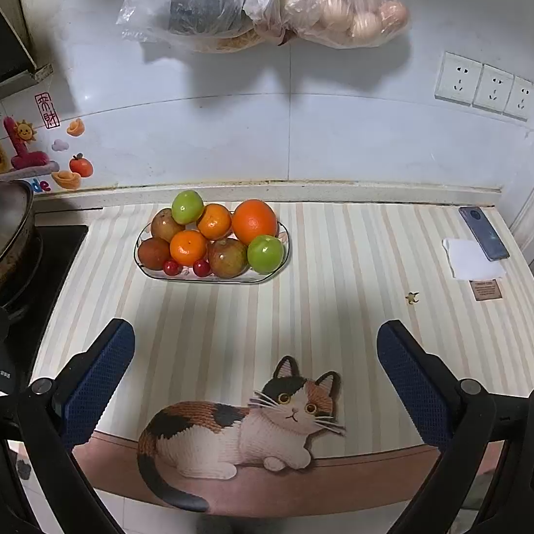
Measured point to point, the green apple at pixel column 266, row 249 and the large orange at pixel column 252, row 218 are 6.7 cm apart.
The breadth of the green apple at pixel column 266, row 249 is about 5.4 cm.
